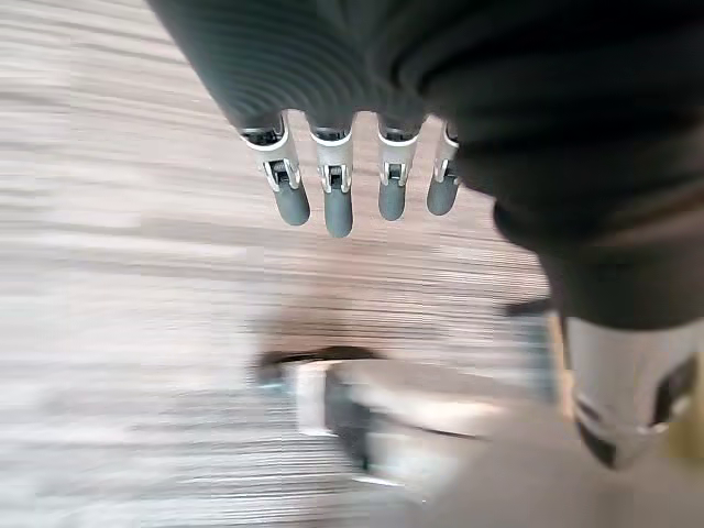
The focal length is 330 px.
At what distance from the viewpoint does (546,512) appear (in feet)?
0.64

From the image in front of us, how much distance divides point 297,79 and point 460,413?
234 millimetres

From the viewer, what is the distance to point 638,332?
61 millimetres

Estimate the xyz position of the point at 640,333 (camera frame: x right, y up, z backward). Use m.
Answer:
(0.051, -0.011, -0.061)

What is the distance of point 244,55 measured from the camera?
64 millimetres

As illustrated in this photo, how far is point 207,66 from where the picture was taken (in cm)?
6.8

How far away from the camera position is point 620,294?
58mm

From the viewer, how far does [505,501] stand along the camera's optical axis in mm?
205

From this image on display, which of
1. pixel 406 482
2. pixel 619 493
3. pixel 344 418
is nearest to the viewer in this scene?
pixel 619 493

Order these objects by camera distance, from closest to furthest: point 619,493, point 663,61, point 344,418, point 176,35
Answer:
point 663,61, point 176,35, point 619,493, point 344,418

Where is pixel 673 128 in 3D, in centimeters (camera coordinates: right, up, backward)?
(4.0, 1.9, -4.3)

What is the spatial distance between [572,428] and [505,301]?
0.36 metres

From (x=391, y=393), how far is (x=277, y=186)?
0.606 feet

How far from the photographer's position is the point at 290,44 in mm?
61

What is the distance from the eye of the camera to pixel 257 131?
9.7cm

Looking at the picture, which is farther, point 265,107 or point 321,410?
point 321,410

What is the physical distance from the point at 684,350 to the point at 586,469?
183mm

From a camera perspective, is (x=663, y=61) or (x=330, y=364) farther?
(x=330, y=364)

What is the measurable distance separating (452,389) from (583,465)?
3.43 inches

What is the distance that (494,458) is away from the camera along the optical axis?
217mm

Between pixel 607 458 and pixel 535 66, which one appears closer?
pixel 535 66

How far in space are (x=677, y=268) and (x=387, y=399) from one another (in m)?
0.23

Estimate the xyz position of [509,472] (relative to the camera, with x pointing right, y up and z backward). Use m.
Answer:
(0.094, -0.125, -0.210)
